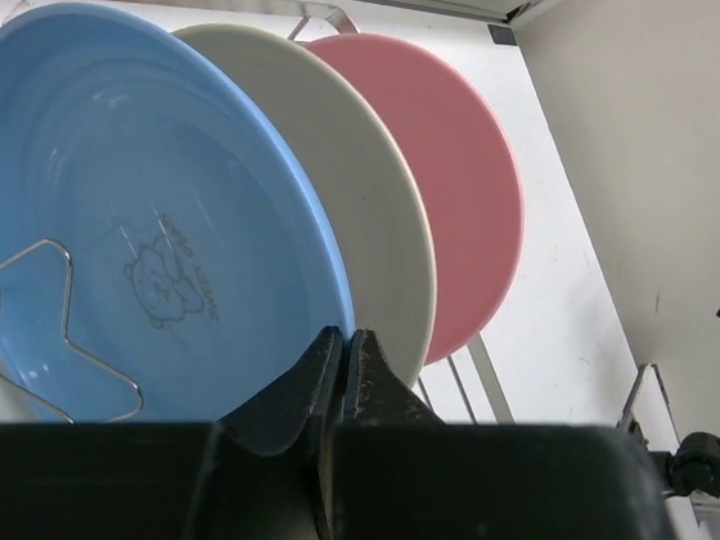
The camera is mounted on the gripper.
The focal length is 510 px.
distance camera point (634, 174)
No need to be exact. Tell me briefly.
Along the camera's viewing axis, point (634, 174) is 96 centimetres out.
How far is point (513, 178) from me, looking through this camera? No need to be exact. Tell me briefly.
The camera sees point (513, 178) at a depth of 25 centimetres.
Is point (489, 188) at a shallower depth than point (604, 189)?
yes
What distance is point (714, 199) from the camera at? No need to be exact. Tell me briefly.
Measured from the camera, point (714, 199) is 89 centimetres away.
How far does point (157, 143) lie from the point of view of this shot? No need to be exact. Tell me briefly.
The photo places point (157, 143) at a depth of 17 centimetres.
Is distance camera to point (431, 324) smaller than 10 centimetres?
no
